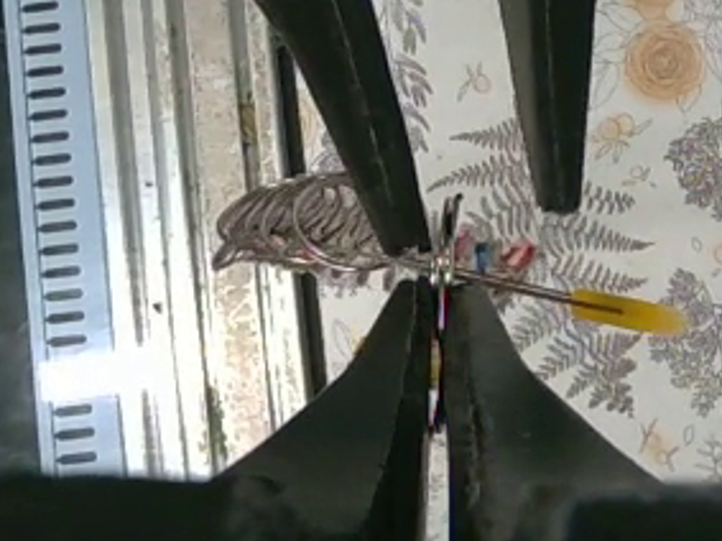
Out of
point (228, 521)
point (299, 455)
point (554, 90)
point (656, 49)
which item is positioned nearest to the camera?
point (228, 521)

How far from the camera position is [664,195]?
47.4 cm

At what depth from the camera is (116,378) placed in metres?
0.495

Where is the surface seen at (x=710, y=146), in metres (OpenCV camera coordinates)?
(0.170, -0.060, 0.471)

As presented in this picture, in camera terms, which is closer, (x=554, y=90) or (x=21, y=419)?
(x=554, y=90)

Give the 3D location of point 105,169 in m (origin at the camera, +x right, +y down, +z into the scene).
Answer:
(-0.123, -0.050, 0.494)

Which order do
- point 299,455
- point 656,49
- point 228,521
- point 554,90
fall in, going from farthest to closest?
point 656,49 → point 554,90 → point 299,455 → point 228,521

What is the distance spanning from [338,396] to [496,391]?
15mm

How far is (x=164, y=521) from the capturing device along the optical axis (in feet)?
0.115

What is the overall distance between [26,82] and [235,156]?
0.360 ft

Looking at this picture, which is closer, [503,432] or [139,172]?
[503,432]

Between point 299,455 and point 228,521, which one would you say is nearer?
point 228,521

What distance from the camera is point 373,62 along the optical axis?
4.81 inches

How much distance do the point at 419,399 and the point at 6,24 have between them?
0.457 metres

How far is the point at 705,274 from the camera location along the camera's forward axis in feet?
1.551

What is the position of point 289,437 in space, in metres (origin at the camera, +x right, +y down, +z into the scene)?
(-0.006, 0.014, 0.089)

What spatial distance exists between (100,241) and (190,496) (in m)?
0.475

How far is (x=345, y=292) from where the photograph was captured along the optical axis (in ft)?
1.596

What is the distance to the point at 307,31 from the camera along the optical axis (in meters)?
0.117

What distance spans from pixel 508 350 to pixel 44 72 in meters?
0.435

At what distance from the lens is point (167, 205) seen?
492 mm

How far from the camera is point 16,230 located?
19.61 inches

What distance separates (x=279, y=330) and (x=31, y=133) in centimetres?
15.4
